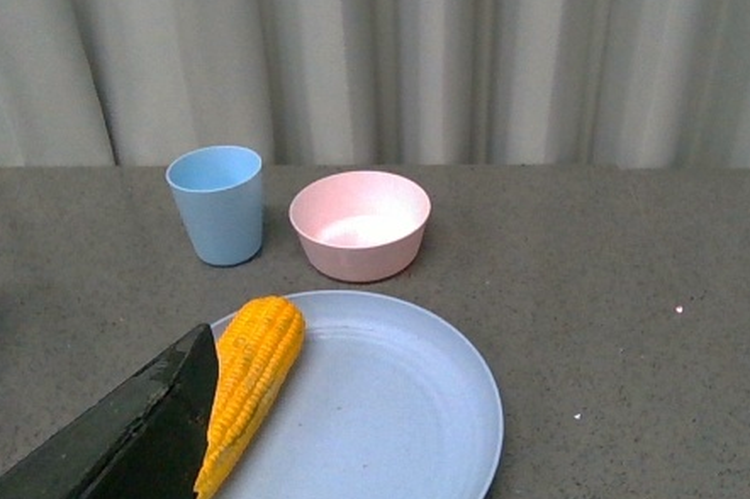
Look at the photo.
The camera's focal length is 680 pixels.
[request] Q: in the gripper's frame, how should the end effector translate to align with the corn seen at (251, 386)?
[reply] Left by 4.4 inches, down by 9.3 inches
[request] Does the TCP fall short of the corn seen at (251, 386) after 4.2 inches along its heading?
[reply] Yes
